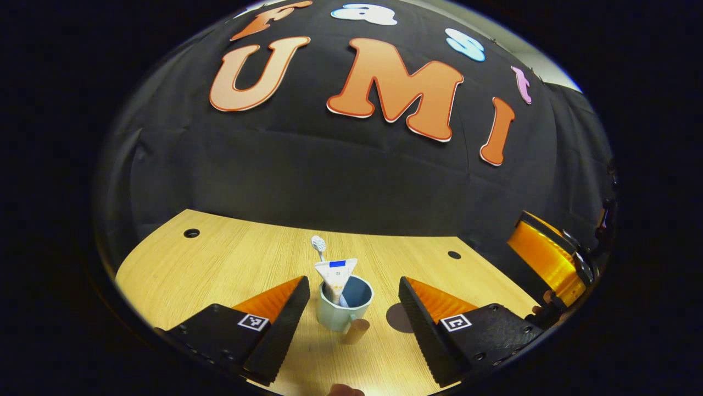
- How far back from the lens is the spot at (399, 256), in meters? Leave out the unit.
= 0.479
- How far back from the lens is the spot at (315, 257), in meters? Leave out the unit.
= 0.416
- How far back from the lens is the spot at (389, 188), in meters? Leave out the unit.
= 0.519
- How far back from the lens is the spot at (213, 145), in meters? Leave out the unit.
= 0.395
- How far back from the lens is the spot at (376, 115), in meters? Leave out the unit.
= 0.410
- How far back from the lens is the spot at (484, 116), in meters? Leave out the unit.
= 0.405
